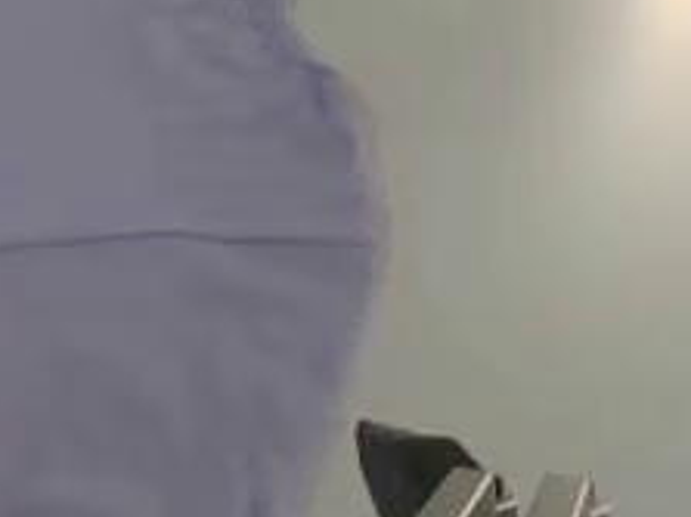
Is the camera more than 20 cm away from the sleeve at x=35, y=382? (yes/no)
yes
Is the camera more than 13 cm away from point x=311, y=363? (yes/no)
yes
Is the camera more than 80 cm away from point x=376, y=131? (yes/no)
no
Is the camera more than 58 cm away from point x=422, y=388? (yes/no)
no
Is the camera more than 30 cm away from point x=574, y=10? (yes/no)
yes
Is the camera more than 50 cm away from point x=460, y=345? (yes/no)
no
